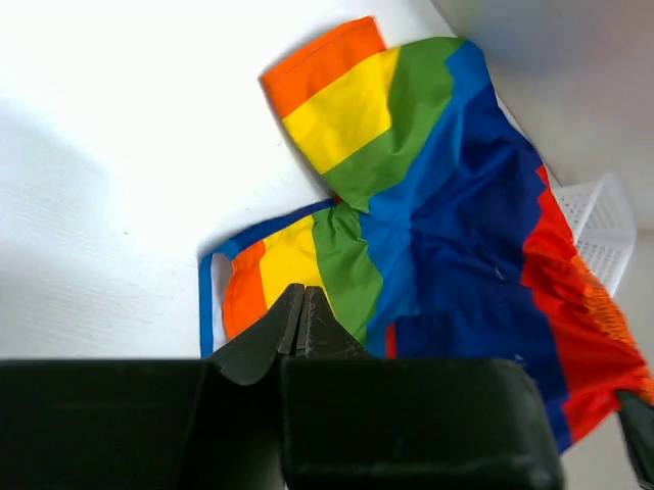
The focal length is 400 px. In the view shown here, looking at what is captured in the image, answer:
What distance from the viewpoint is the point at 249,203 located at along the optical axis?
41.1 cm

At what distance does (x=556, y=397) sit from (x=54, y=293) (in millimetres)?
454

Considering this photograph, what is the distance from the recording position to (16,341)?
0.317 metres

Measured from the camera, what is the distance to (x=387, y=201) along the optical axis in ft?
1.534

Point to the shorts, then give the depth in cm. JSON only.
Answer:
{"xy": [450, 214], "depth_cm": 49.2}

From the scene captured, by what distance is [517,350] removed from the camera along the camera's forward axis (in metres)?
0.411

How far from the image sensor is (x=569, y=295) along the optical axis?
0.434m

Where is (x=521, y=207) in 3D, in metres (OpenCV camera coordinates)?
(0.227, -0.046, 0.452)

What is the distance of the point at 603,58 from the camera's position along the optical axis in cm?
44.5

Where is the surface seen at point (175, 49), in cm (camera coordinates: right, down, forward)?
(-12.5, -17.1, 34.2)

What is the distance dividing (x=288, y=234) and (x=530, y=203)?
0.906 ft

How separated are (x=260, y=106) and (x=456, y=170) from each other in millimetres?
236

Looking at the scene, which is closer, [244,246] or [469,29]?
[244,246]

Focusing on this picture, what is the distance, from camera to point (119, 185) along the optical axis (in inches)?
13.28

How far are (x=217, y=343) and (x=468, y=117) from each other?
0.386m

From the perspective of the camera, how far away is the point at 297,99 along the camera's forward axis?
1.334ft

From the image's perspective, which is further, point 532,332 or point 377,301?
point 377,301
